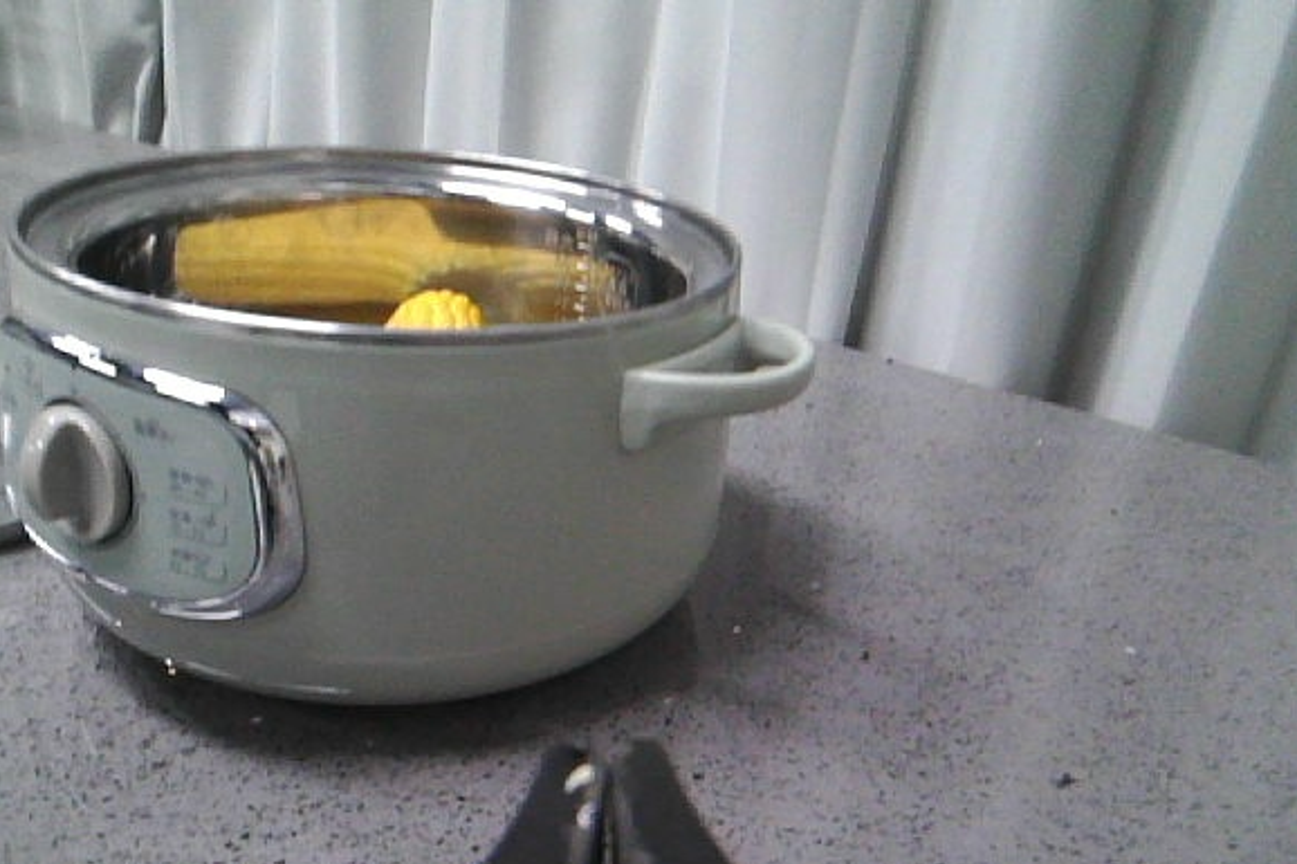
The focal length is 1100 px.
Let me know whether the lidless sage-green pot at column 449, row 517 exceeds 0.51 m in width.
no
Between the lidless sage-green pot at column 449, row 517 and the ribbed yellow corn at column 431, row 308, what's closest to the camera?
the lidless sage-green pot
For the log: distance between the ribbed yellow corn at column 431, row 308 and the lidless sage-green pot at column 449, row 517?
18.0 cm
